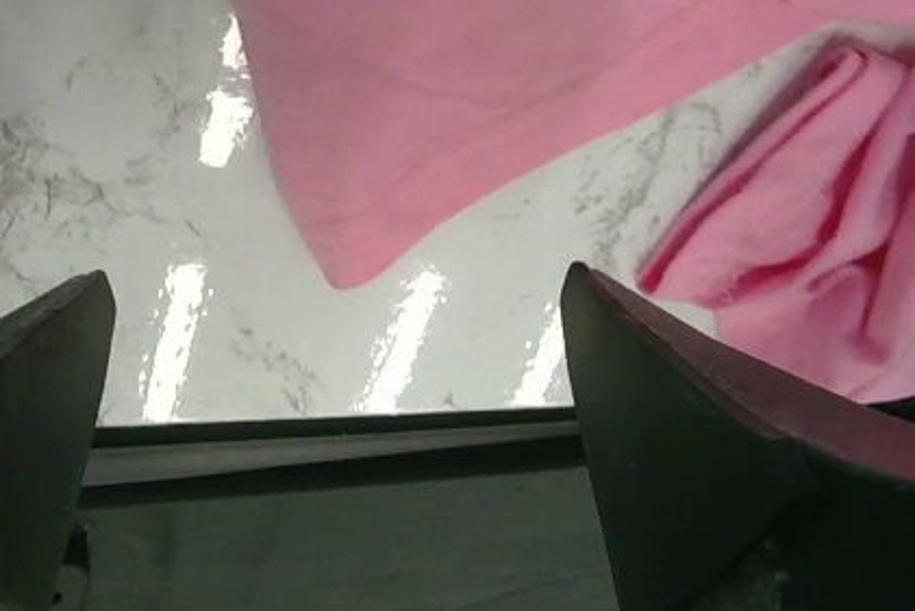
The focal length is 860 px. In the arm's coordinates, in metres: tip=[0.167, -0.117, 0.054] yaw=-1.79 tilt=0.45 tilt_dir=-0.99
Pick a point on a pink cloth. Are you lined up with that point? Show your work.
Pink cloth: pixel (855, 251)
Where the gripper would land: (262, 158)
Gap right in the image ≈ 0.170 m
Gap up in the image ≈ -0.052 m
Image right, in the arm's axes = (cos(yaw), sin(yaw)) = (cos(-1.79), sin(-1.79)) = (-0.217, -0.976)
Image up, in the arm's axes = (-sin(yaw), cos(yaw)) = (0.976, -0.217)
Move = gap right × image right + gap up × image up = 0.170 × (-0.217, -0.976) + (-0.052) × (0.976, -0.217) = (-0.088, -0.155) m
Goal = tip + move = (0.167, -0.117) + (-0.088, -0.155) = (0.079, -0.272) m
Distance to move = √((-0.088)² + (-0.155)²) = 0.178 m
Lined up (within 0.02 m)? 0.178 ≥ 0.02, so no
